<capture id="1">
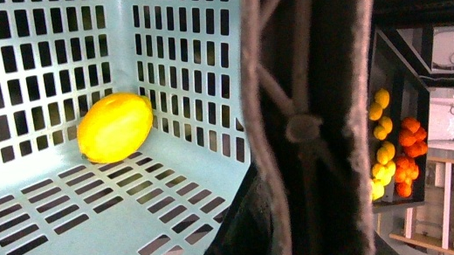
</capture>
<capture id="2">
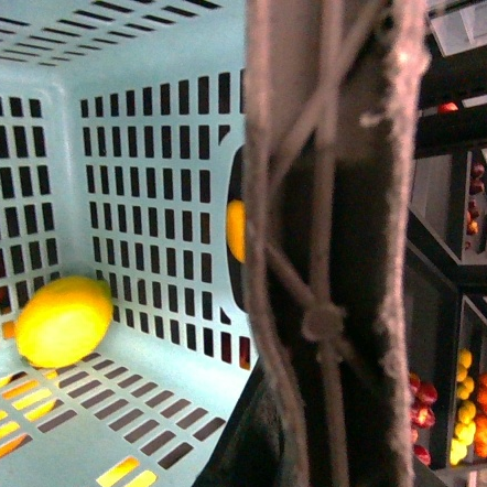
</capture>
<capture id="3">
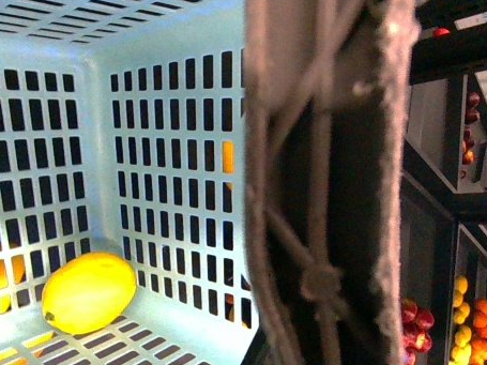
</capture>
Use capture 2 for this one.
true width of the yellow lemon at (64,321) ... 7.2 cm.
